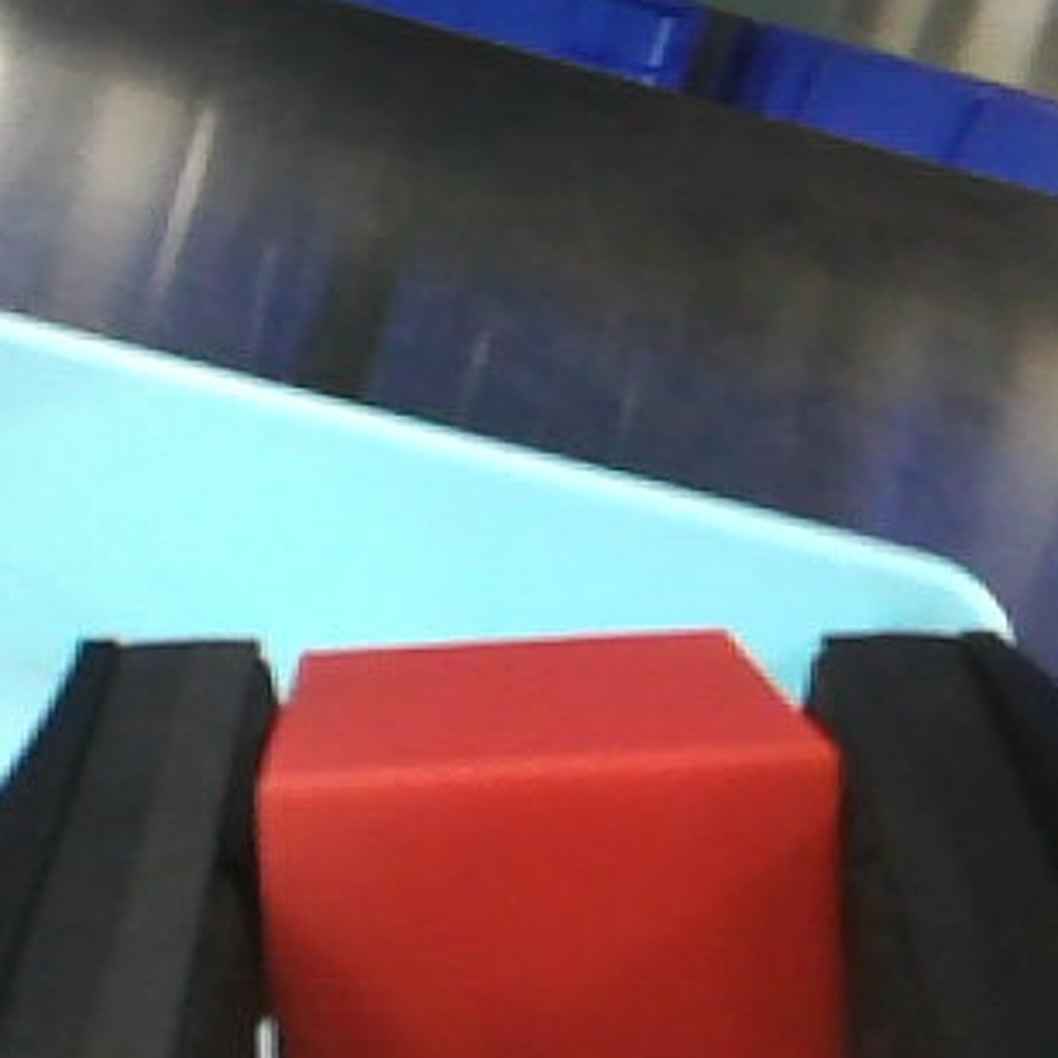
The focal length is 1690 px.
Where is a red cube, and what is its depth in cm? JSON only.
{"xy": [551, 860], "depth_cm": 9.7}
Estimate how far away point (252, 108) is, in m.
0.500
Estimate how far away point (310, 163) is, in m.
0.489
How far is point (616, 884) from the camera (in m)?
0.098
